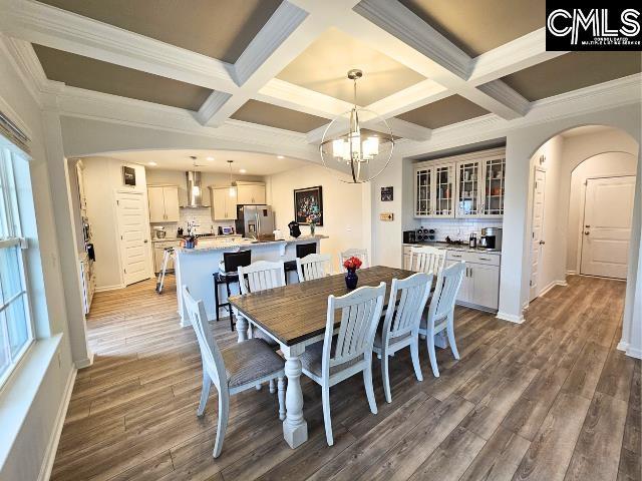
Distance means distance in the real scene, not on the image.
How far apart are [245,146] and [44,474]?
3306mm

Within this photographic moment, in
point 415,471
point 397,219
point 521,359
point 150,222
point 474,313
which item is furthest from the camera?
point 150,222

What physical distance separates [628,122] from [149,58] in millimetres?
4167

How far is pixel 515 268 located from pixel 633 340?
1.17 m

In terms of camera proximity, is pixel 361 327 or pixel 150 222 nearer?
pixel 361 327

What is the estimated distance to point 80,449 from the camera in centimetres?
173

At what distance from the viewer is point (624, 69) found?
234 centimetres

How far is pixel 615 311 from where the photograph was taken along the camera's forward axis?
375cm

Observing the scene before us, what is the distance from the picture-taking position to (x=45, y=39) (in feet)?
5.25

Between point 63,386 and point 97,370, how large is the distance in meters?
0.52

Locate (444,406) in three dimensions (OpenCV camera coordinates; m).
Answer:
(0.92, 1.24, 2.05)

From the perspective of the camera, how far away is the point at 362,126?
3336mm

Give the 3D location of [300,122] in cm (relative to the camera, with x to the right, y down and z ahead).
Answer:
(-26, -151, 353)

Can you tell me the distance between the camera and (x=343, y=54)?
2104 mm

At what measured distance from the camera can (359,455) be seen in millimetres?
1653

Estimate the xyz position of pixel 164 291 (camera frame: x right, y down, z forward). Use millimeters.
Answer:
(-2989, 964, 5238)

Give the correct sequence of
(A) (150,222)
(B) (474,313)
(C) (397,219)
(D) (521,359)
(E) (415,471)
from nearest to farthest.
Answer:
(E) (415,471)
(D) (521,359)
(B) (474,313)
(C) (397,219)
(A) (150,222)

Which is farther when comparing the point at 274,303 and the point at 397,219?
the point at 397,219

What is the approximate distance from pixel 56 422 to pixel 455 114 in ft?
15.4

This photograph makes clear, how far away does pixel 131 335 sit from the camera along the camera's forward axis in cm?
335

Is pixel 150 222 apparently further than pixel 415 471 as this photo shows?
Yes

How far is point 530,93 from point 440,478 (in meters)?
3.48

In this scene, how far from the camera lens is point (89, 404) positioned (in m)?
2.14
